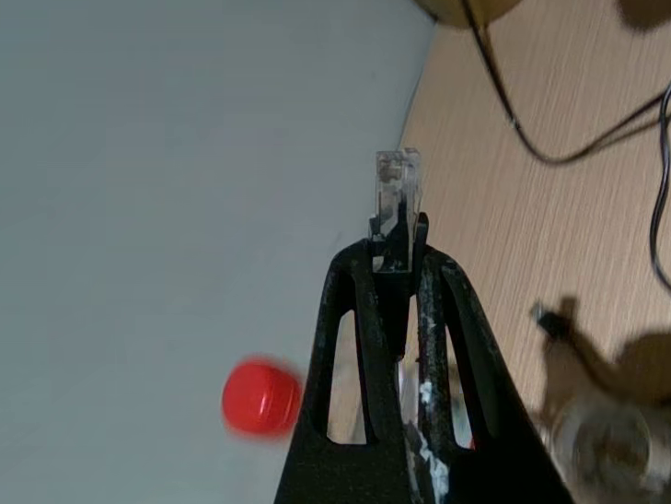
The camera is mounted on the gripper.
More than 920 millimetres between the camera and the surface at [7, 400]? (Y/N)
N.

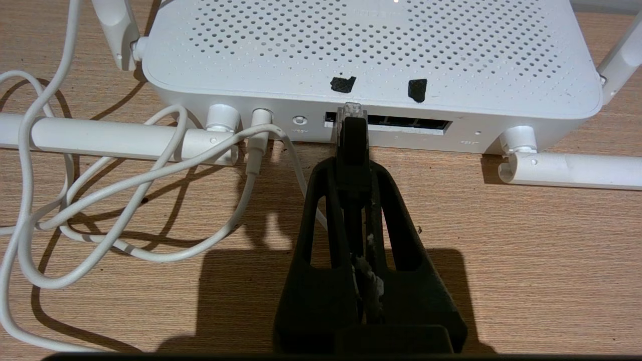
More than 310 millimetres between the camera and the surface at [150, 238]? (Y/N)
N.

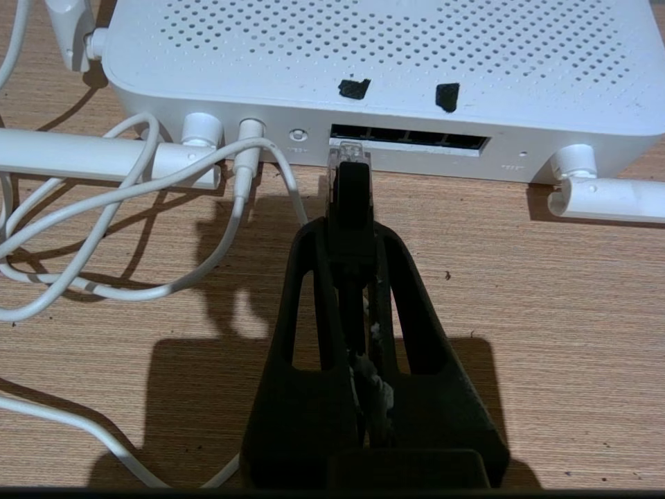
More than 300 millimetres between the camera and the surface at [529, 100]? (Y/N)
N.

